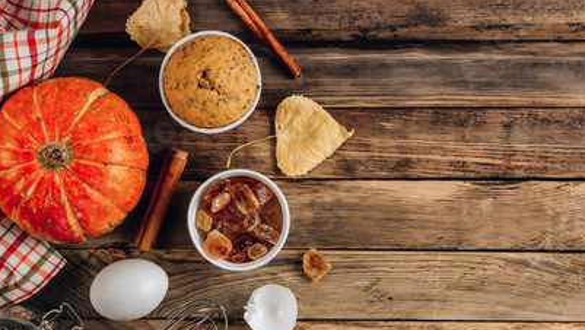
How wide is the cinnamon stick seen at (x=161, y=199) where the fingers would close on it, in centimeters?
about 1.4 centimeters
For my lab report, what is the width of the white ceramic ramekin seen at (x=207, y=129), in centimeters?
about 7.6 centimeters
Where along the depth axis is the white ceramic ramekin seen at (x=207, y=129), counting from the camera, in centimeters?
about 51.3 centimeters
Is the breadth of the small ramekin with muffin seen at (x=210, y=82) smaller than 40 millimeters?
no
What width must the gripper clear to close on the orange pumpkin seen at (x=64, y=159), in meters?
about 0.113 meters
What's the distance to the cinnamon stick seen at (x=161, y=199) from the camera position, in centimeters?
about 52.6 centimeters
